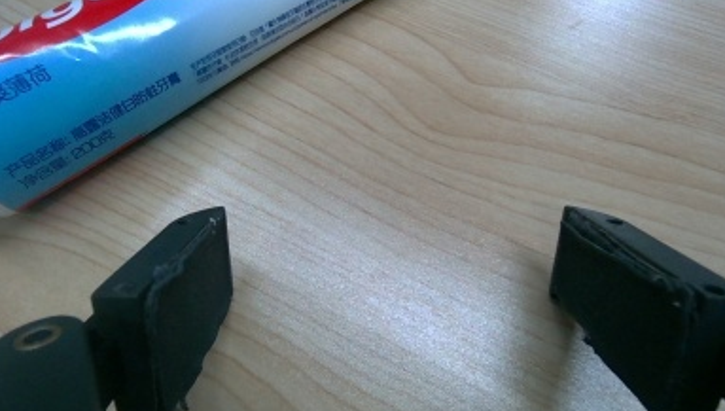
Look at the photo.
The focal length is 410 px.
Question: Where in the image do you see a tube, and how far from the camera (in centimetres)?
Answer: (125, 84), 10 cm

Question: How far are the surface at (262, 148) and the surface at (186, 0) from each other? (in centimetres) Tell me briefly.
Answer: My estimate is 4 cm.

